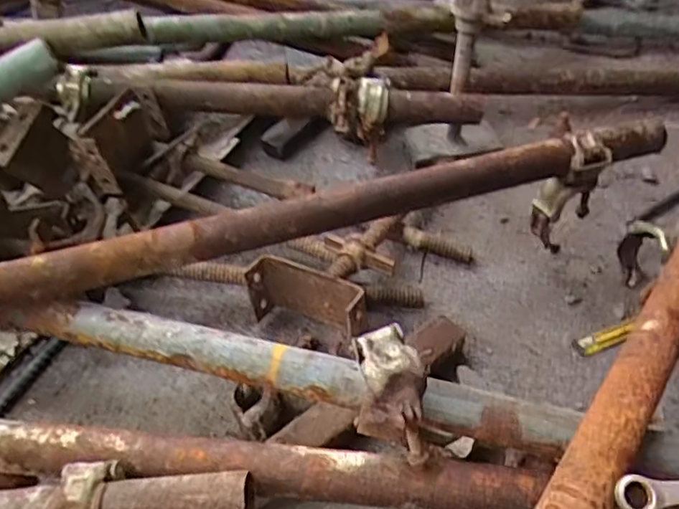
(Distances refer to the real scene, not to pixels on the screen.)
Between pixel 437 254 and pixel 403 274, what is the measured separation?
62 mm

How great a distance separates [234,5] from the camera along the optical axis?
1029 millimetres

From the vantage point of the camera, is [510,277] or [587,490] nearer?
[587,490]

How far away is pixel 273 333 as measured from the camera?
2.554ft

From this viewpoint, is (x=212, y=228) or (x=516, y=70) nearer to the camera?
(x=212, y=228)

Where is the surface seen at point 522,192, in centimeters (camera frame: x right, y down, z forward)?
(27.9, -9.5, 86.4)

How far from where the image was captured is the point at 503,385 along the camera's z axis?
2.301 feet

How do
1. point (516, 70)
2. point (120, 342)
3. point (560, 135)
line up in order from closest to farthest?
point (120, 342) < point (560, 135) < point (516, 70)

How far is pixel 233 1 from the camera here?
102.5 cm

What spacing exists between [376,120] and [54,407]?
0.602 meters

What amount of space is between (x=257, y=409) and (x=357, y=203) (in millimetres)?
260

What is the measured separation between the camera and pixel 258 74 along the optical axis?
3.172 ft

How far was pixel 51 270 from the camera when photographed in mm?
592

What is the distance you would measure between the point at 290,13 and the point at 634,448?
0.862 metres

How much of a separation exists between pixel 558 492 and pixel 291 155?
70.9 centimetres

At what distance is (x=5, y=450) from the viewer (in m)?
0.533

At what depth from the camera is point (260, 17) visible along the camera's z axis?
1034 mm

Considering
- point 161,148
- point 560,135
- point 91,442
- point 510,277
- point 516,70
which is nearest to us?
point 91,442

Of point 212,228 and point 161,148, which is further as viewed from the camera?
point 161,148

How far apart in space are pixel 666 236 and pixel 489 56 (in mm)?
614

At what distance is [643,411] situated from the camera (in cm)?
49.0

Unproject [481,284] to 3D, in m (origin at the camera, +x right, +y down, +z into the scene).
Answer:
(0.205, 0.044, 0.814)

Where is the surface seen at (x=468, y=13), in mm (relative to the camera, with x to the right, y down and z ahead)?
(174, -326, 766)
